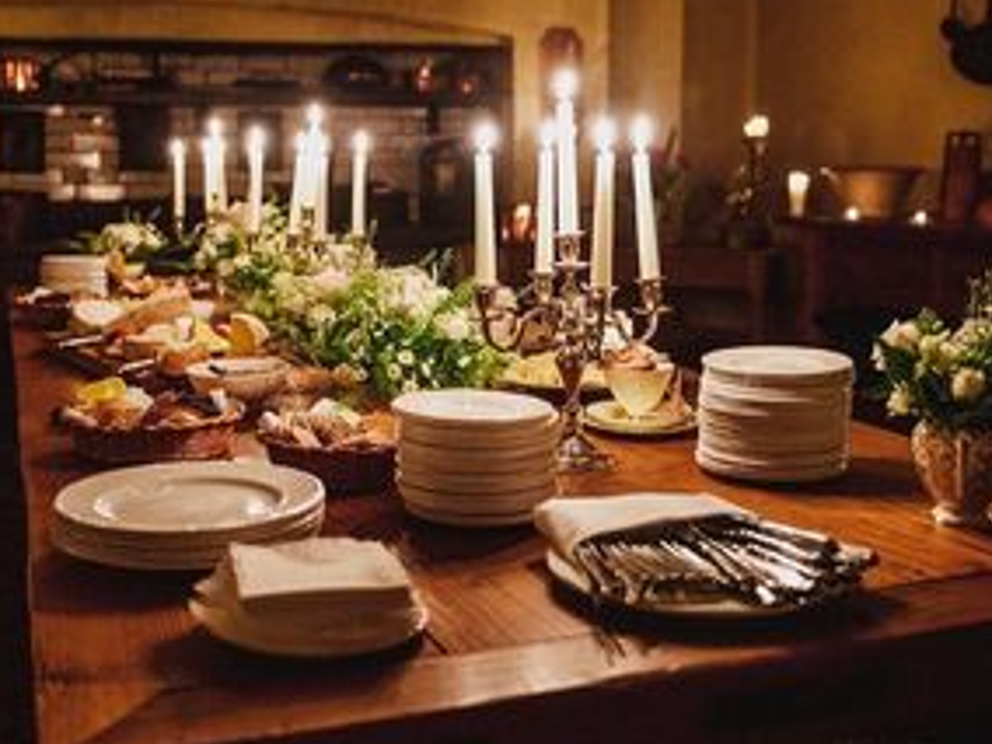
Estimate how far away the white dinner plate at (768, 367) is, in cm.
171.9
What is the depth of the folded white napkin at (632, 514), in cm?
138.5
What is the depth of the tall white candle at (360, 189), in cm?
284.0
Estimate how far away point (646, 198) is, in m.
1.815
